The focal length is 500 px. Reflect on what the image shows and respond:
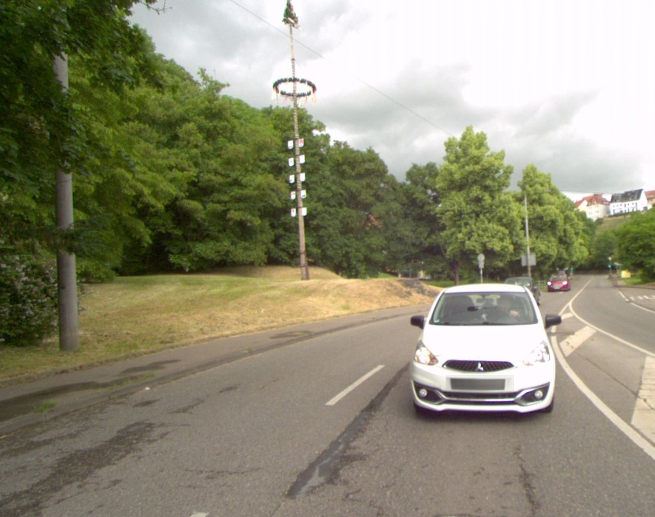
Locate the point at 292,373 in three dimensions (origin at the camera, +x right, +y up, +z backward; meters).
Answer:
(-0.56, -2.17, -9.64)

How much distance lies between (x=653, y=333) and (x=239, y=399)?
35.7 feet

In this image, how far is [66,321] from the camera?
11.4m

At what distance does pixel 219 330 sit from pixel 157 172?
1479 cm

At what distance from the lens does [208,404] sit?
761cm

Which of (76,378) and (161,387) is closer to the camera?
(161,387)

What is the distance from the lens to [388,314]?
22330 millimetres

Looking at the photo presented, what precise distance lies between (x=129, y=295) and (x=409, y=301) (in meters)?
13.7

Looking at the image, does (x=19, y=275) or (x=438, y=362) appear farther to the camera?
(x=19, y=275)

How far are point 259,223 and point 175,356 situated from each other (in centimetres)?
2847

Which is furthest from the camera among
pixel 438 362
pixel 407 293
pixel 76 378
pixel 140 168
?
pixel 407 293

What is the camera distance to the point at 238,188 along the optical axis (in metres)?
40.8

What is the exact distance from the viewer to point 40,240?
9.13 meters

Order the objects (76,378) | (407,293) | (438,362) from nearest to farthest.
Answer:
(438,362) < (76,378) < (407,293)

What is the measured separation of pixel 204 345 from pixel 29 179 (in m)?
6.78

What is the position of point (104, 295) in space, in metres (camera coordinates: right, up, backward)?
(-8.53, -1.55, -22.47)

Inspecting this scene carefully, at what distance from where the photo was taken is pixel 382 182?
61.6m

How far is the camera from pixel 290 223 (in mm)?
46913

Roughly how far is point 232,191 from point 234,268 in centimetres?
732

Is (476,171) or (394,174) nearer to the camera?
(476,171)

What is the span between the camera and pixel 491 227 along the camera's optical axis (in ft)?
136

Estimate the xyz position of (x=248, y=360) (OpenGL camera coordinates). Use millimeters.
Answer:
(-1551, -2192, -11130)

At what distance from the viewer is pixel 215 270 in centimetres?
4411
